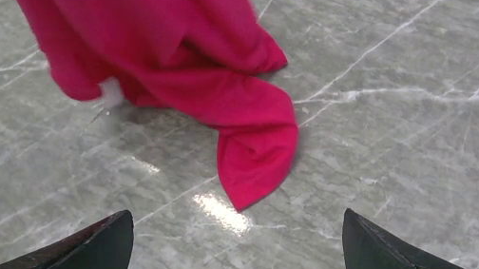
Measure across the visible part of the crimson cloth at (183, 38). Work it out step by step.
Real span ≈ 19.3 cm
Endpoints: (80, 100), (248, 0)
Apparent span = √((248 - 80)² + (100 - 0)²) = 196 px
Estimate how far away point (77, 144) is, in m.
0.43
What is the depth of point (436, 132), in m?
0.40
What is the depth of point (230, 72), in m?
0.40
